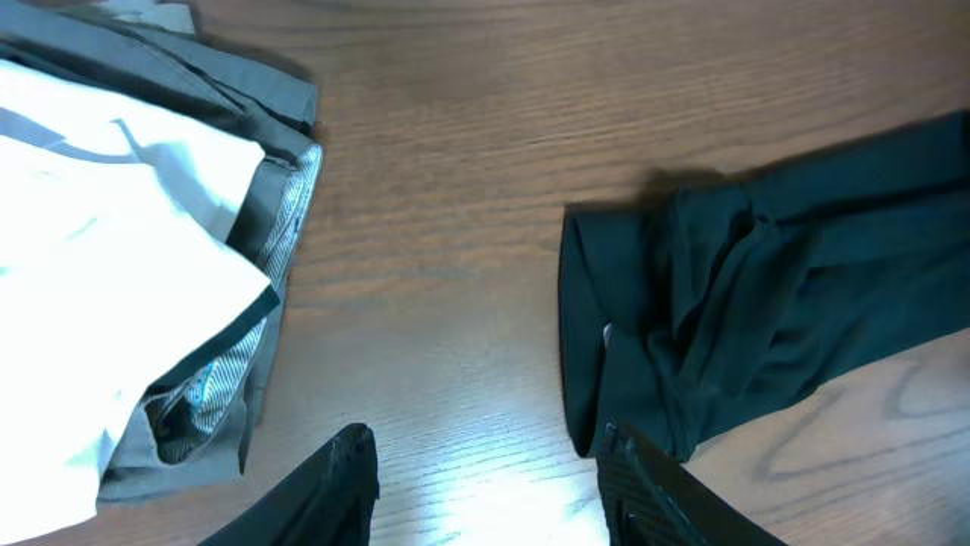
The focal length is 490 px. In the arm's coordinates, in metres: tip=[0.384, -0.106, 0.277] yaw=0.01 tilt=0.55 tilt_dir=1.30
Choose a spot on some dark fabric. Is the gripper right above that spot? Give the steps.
Dark fabric: at (790, 275)
Where the gripper would land: (422, 340)
Error right in the image ≈ 0.274 m
Error up in the image ≈ 0.053 m
Image right, in the arm's axes = (cos(yaw), sin(yaw)) = (cos(0.01), sin(0.01)) = (1.000, 0.010)
Image up, in the arm's axes = (-sin(yaw), cos(yaw)) = (-0.010, 1.000)
Move = error right × image right + error up × image up = 0.274 × (1.000, 0.010) + 0.053 × (-0.010, 1.000) = (0.273, 0.056) m
New position = tip + move = (0.384, -0.106) + (0.273, 0.056) = (0.657, -0.050) m
Length of the move = √(0.273² + 0.056²) = 0.279 m
Lined up (within 0.02 m)? 0.279 ≥ 0.02, so no
